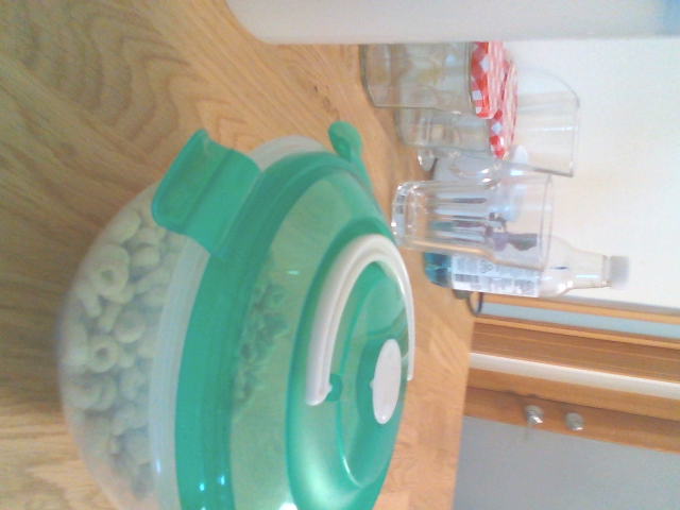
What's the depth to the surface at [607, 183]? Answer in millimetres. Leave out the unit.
758
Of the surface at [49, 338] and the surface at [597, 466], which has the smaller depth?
surface at [49, 338]
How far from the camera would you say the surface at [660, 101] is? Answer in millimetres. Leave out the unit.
593
